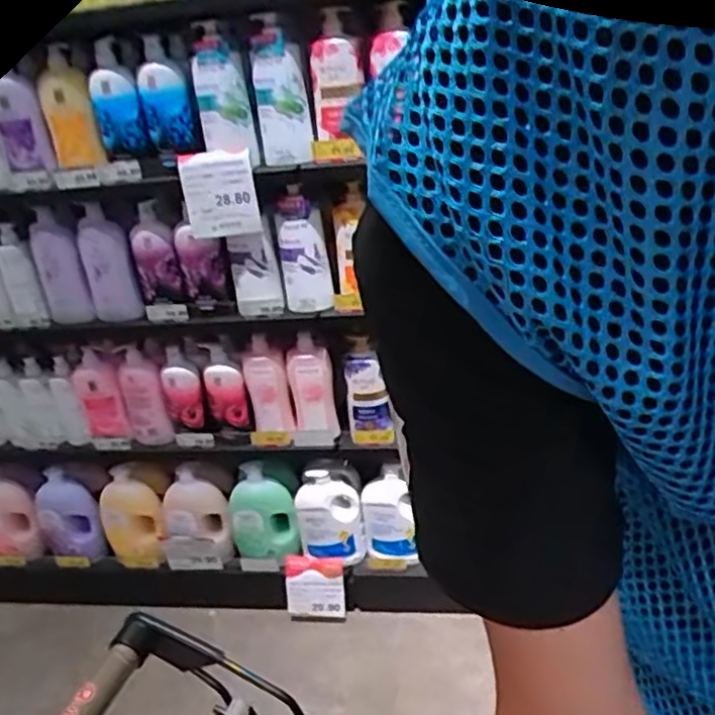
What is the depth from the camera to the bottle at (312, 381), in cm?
150.2
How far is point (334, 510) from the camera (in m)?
1.59
